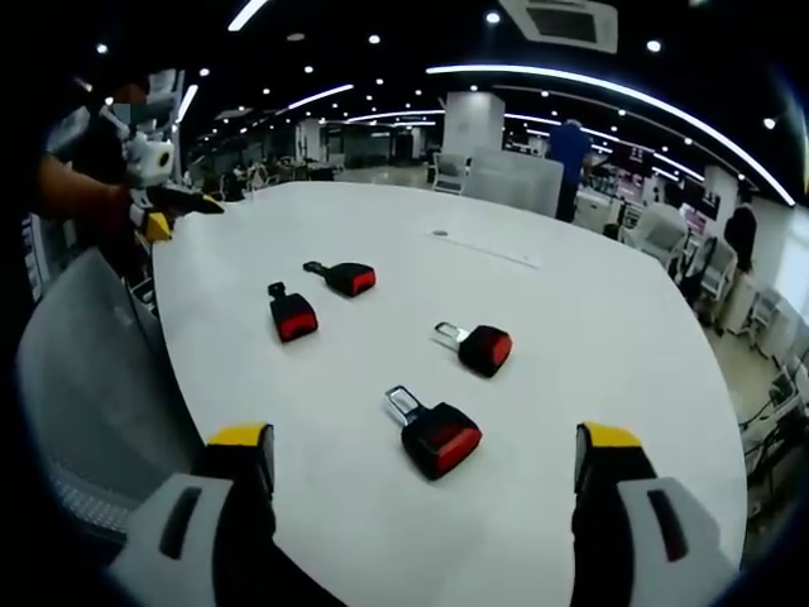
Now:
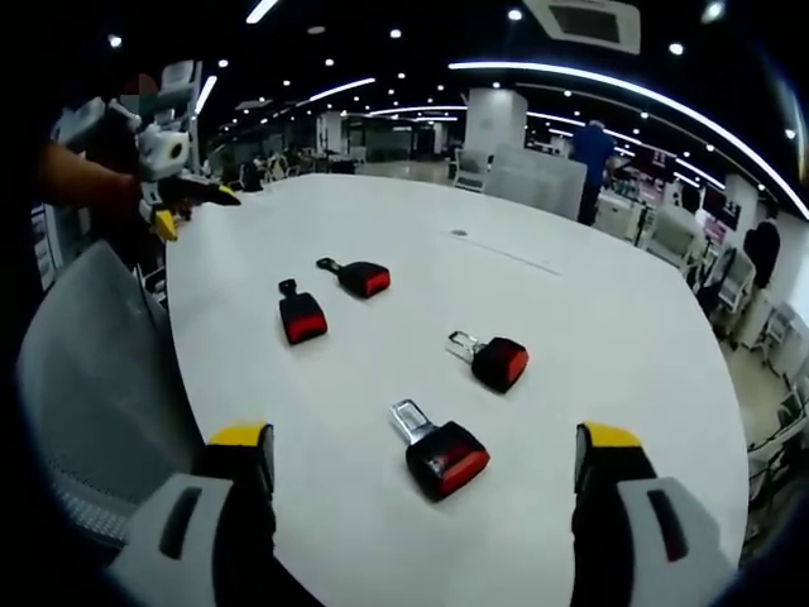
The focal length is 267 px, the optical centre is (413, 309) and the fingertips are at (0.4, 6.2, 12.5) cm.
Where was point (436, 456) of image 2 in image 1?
[430, 435]
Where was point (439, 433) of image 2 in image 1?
[431, 414]
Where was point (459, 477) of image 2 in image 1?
[454, 453]
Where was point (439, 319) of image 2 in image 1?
[424, 313]
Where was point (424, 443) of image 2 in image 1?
[417, 424]
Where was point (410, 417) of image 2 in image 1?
[402, 402]
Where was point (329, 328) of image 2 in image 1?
[319, 325]
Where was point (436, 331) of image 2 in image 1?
[422, 324]
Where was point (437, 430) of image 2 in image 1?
[430, 412]
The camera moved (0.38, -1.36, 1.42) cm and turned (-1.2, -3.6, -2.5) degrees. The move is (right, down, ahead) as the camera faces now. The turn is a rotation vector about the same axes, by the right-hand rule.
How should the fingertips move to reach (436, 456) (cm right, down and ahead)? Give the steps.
Same point in image 1: (430, 435)
Lens distortion: too large to triangulate
Estimated depth ≈ 16.3 cm
Right of the camera ≈ 1.5 cm
Down from the camera ≈ 10.1 cm
Offset = (right, down, depth) - fingertips = (1.5, 10.1, 16.3) - (0.4, 6.2, 12.5) = (1.1, 3.9, 3.8) cm
Would the fingertips close on that exact spot? no
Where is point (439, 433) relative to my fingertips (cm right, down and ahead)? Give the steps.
Same point in image 1: (431, 414)
Lens distortion: too large to triangulate
Estimated depth ≈ 18.0 cm
Right of the camera ≈ 1.9 cm
Down from the camera ≈ 9.1 cm
Offset = (right, down, depth) - fingertips = (1.9, 9.1, 18.0) - (0.4, 6.2, 12.5) = (1.5, 2.9, 5.5) cm
Would the fingertips close on that exact spot? no
